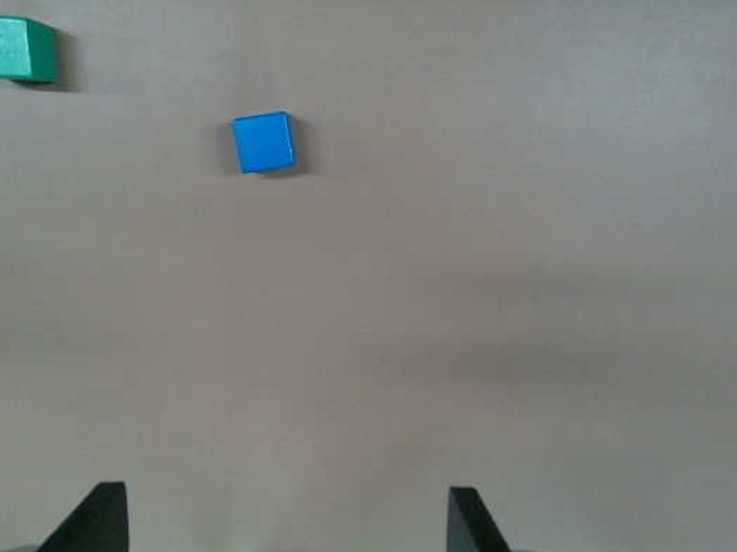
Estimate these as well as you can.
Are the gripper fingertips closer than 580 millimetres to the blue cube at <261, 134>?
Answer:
Yes
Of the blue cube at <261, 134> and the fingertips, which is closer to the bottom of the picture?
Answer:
The fingertips
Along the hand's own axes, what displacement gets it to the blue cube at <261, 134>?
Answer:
Left: 48 millimetres, up: 170 millimetres, forward: 355 millimetres
